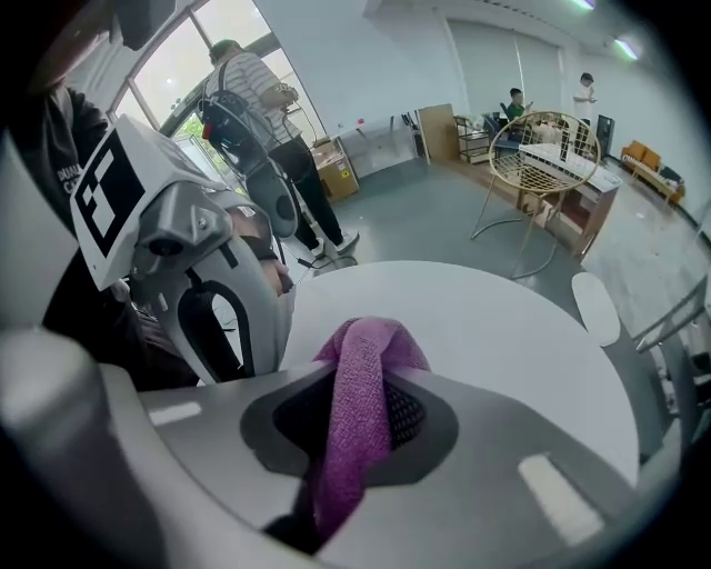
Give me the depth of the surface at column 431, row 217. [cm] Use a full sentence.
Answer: The depth of the surface at column 431, row 217 is 121.8 centimetres.
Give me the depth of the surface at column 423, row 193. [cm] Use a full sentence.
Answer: The depth of the surface at column 423, row 193 is 146.4 centimetres.
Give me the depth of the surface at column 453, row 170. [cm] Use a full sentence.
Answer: The depth of the surface at column 453, row 170 is 160.6 centimetres.
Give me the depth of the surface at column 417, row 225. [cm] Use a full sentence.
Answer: The depth of the surface at column 417, row 225 is 122.4 centimetres.
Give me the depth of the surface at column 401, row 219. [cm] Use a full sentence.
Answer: The depth of the surface at column 401, row 219 is 133.3 centimetres.
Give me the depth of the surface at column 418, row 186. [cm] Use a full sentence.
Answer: The depth of the surface at column 418, row 186 is 160.0 centimetres.
